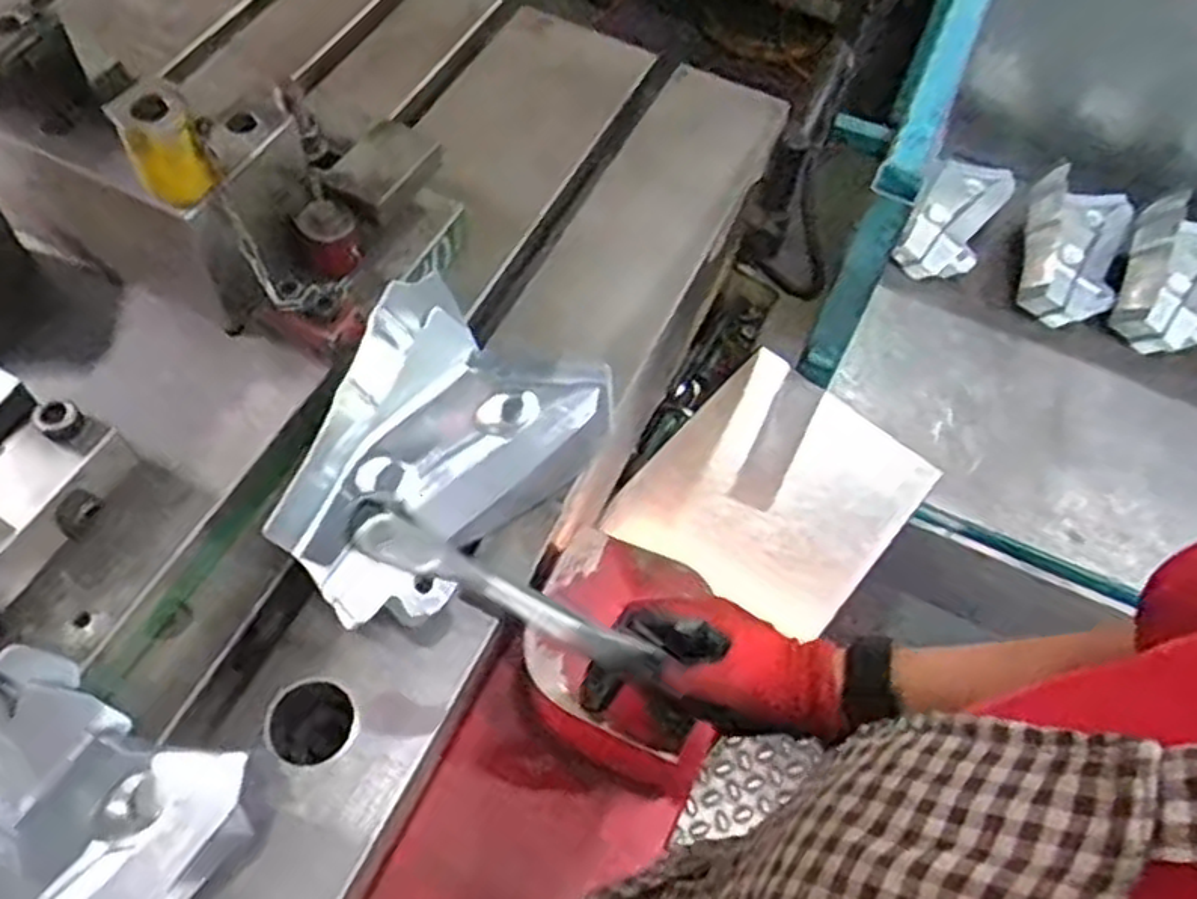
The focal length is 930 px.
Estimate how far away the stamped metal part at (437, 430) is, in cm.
59.7
